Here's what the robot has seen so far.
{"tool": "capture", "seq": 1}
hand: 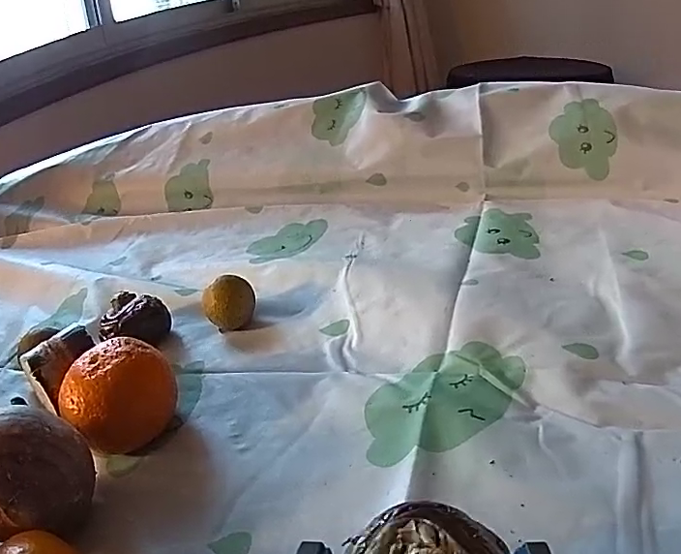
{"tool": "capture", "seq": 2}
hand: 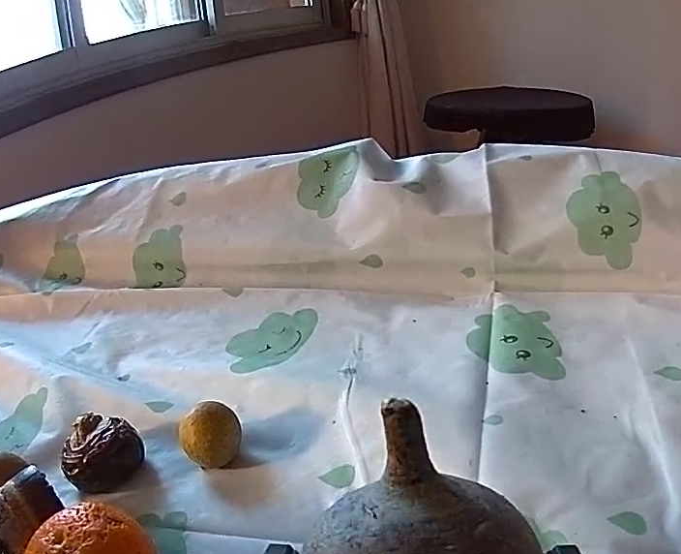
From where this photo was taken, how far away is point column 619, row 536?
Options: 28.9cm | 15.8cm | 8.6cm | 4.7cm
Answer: 15.8cm
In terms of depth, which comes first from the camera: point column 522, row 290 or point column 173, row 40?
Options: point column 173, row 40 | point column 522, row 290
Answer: point column 522, row 290
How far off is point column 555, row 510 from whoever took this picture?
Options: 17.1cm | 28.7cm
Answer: 17.1cm
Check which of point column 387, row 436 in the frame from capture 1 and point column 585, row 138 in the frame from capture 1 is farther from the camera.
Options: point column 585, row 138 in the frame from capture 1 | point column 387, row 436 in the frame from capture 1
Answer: point column 585, row 138 in the frame from capture 1
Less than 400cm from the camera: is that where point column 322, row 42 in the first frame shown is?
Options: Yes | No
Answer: Yes
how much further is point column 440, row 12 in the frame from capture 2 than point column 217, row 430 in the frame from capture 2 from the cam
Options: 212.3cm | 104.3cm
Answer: 212.3cm
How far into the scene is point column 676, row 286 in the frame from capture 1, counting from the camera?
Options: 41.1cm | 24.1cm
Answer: 24.1cm
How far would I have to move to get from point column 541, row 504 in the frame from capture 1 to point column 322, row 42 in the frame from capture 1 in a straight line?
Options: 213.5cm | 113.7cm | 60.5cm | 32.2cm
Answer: 213.5cm
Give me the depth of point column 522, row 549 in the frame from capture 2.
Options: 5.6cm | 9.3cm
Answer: 9.3cm
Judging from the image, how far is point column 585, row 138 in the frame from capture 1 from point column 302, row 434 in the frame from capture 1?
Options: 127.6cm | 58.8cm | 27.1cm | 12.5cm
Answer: 27.1cm
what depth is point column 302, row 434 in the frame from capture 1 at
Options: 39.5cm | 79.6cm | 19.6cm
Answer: 19.6cm
